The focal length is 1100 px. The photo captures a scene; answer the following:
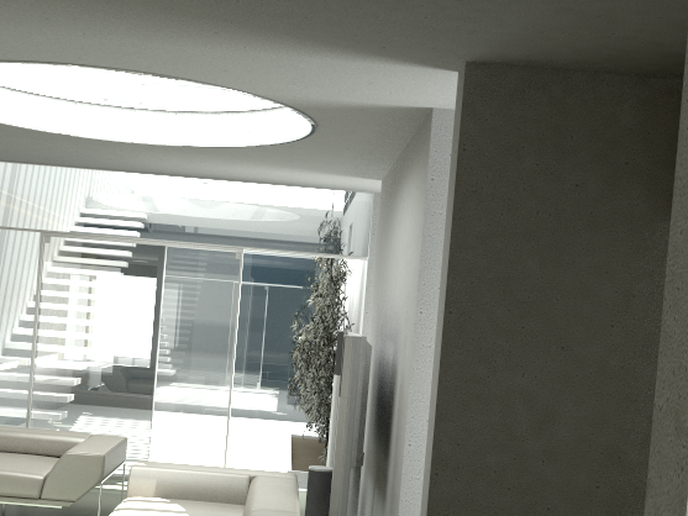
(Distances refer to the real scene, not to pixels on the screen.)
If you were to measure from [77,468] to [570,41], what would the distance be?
13.7ft

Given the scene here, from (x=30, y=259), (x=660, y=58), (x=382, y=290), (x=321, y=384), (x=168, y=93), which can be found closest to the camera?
(x=660, y=58)

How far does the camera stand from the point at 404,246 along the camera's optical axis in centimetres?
666

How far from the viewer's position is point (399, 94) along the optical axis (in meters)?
5.56

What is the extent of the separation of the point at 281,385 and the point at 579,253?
37.1 ft

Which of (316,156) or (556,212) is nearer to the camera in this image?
(556,212)

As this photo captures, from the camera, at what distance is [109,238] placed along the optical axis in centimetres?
959

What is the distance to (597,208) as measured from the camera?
4780 millimetres

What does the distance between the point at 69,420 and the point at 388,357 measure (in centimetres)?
375

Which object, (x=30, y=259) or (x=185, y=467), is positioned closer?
(x=185, y=467)

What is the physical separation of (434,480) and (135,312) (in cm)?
541

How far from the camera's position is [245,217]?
973 cm

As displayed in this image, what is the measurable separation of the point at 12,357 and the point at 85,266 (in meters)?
1.04

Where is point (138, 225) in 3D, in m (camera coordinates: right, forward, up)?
(-1.81, 9.67, 0.29)

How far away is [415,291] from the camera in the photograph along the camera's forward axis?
5.86 metres

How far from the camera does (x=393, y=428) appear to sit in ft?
20.8

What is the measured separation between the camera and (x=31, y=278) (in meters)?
9.60

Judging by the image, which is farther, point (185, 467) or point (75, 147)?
point (75, 147)

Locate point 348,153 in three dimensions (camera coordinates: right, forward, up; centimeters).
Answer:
(3, 765, 72)

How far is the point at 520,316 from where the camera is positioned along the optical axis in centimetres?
474

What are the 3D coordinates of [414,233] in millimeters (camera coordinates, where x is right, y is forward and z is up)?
(392, 6174, 132)

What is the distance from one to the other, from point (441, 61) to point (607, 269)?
114cm

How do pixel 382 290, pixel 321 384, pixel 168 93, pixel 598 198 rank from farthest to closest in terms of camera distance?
pixel 321 384, pixel 382 290, pixel 168 93, pixel 598 198
